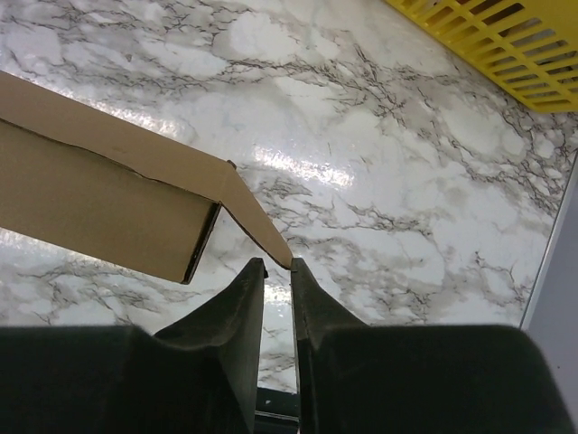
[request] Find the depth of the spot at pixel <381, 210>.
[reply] Somewhere near 0.375 meters.
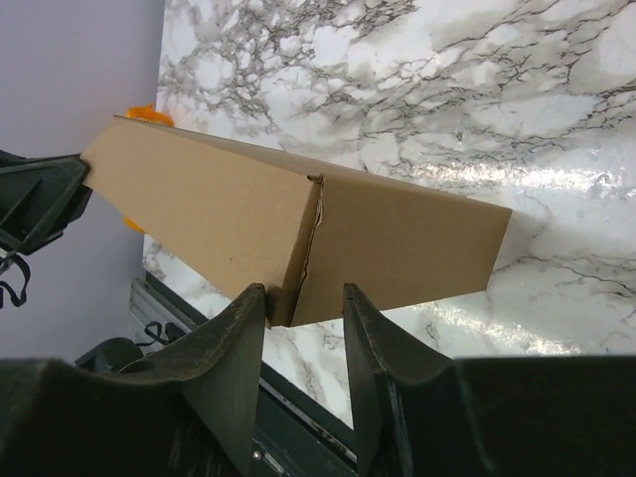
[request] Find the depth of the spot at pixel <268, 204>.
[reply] Somewhere near 0.157 meters.
